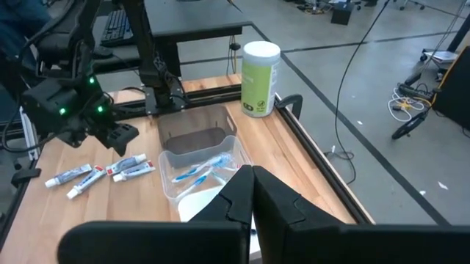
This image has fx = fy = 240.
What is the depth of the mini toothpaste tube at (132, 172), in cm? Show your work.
Actual span: about 8.8 cm
Endpoints: (114, 179), (152, 165)
Span in the image = sqrt((152 - 114)^2 + (179 - 165)^2) = 40 px
Depth = focal length * actual span / span in the image = 240 * 8.8 / 40 = 52.8 cm
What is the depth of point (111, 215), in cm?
47.7
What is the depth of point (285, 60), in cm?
252.0
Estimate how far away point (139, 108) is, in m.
0.713
